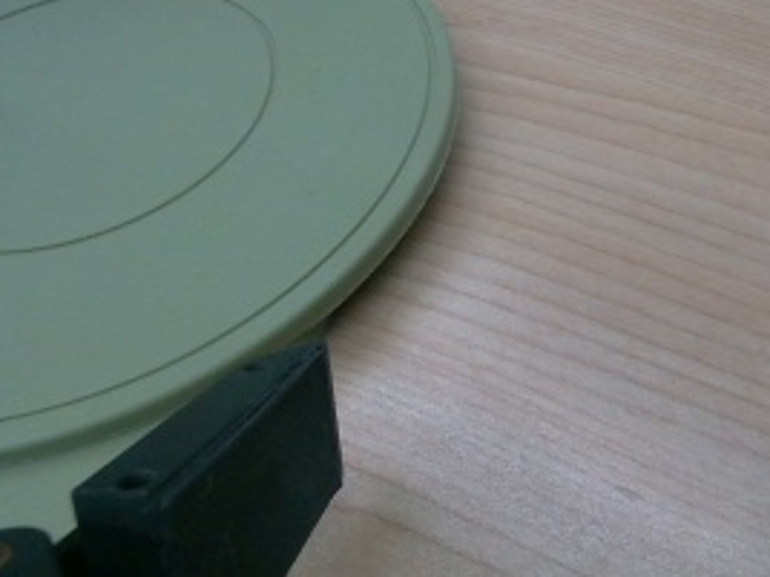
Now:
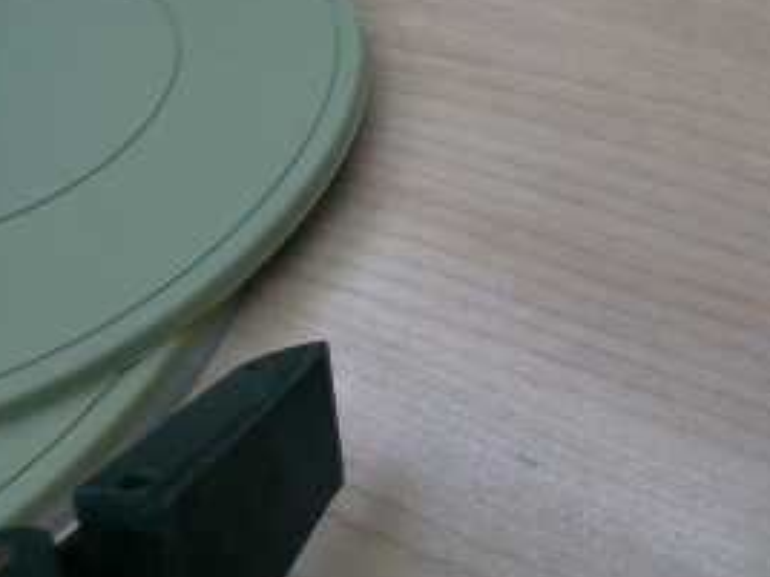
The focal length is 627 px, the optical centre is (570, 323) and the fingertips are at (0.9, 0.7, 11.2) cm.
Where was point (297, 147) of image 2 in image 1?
[396, 168]
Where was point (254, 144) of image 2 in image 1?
[352, 163]
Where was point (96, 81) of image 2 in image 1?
[190, 97]
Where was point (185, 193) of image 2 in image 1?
[285, 211]
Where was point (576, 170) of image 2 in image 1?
[663, 196]
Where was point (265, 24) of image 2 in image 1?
[357, 41]
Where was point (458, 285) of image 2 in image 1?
[550, 310]
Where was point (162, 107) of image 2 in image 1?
[258, 123]
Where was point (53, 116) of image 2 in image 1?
[148, 131]
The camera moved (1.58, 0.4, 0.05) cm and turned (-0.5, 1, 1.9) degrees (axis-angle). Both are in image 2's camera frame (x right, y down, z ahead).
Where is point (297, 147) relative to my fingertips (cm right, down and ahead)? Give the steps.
Match in image 1: (396, 168)
Lens distortion: small
With the camera's turn undone = (396, 168) rotated by (0.5, -1, -1.9) degrees = (379, 167)
Shift in x = 379 − 297 = 82 px
Pixels from centre = 379 − 570 = -191 px
Depth = (focal length × move right − pixels from centre × move ahead) / shift = (627 × 1.58 − (-191) × 0.05) / 82 = (990.66 − (-9.55)) / 82 = 1000.21 / 82 = 12.2 cm
Right of the camera = (x − centre x) × depth / focal length = (297 − 570) × 12.2 / 627 = -5.3 cm
Down from the camera = (y − centre y) × depth / focal length = (147 − 323) × 12.2 / 627 = -3.4 cm
Offset = (right, down, depth) − fingertips = (-5.3, -3.4, 12.2) − (0.9, 0.7, 11.2) = (-6.2, -4.1, 1.0) cm
Between the fingers? no
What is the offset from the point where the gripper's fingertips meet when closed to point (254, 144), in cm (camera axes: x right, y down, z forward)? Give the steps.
Match in image 1: (352, 163)
Lens distortion: small
With the camera's turn undone = (352, 163) rotated by (0.5, -1, -1.9) degrees = (334, 164)
Shift in x = 334 − 254 = 80 px
Pixels from centre = 334 − 570 = -236 px
Depth = (focal length × move right − pixels from centre × move ahead) / shift = (627 × 1.58 − (-236) × 0.05) / 80 = (990.66 − (-11.8)) / 80 = 1002.46 / 80 = 12.5 cm
Right of the camera = (x − centre x) × depth / focal length = (254 − 570) × 12.5 / 627 = -6.3 cm
Down from the camera = (y − centre y) × depth / focal length = (144 − 323) × 12.5 / 627 = -3.6 cm
Offset = (right, down, depth) − fingertips = (-6.3, -3.6, 12.5) − (0.9, 0.7, 11.2) = (-7.2, -4.3, 1.3) cm
Between the fingers? no
